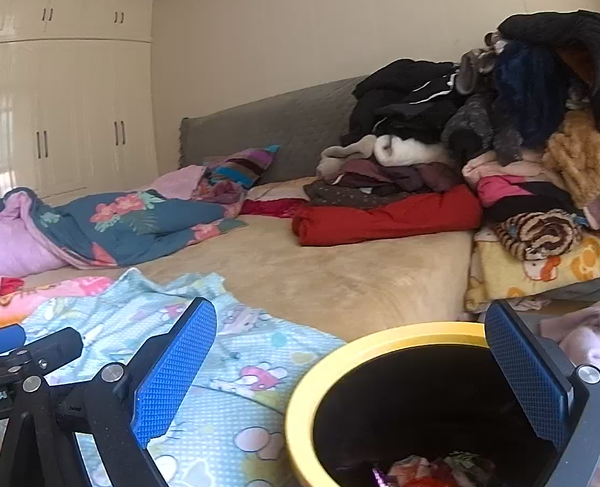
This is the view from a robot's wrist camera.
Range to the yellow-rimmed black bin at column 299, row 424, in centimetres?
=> ~25.6 cm
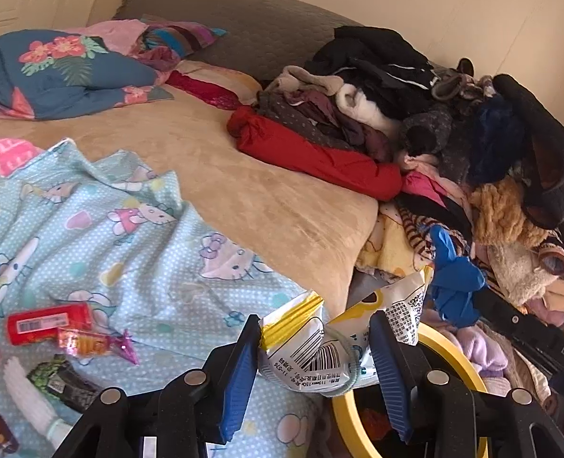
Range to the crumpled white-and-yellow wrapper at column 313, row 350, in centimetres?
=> ~11.3 cm
